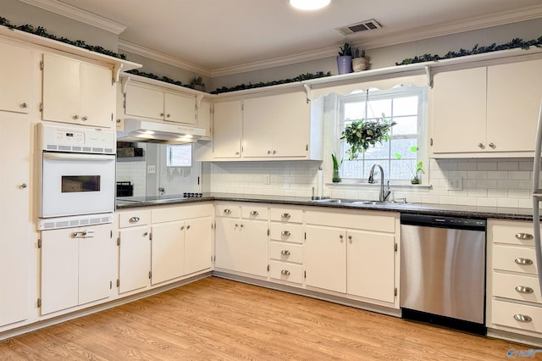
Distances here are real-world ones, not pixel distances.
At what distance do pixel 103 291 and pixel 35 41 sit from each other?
204 centimetres

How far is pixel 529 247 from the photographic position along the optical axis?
264cm

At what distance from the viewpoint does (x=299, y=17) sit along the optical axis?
130 inches

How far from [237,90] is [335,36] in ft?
4.56

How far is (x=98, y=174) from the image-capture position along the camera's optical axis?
3104 mm

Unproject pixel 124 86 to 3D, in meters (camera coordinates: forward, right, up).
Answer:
(3.64, -1.44, 0.92)

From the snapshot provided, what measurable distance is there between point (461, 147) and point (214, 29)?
8.20 feet

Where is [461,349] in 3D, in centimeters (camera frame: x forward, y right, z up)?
(259, 132, -118)

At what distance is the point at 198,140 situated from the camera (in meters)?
4.69

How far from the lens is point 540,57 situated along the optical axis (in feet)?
9.37

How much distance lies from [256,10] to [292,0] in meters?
0.40

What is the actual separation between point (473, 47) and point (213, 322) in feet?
10.8

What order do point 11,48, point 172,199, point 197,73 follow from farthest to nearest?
point 197,73 → point 172,199 → point 11,48

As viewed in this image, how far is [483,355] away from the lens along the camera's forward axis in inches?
98.8

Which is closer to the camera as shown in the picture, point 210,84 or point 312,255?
point 312,255

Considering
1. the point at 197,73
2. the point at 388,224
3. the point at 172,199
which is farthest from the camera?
the point at 197,73

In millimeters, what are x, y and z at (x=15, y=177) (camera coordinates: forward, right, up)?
(2664, -1829, 21)

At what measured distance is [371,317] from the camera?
3.19m

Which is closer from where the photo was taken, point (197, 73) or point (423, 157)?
point (423, 157)

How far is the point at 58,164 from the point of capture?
2.84m

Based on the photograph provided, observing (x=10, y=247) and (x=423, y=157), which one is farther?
(x=423, y=157)

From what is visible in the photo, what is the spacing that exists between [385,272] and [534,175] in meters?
1.97

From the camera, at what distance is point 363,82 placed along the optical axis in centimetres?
365
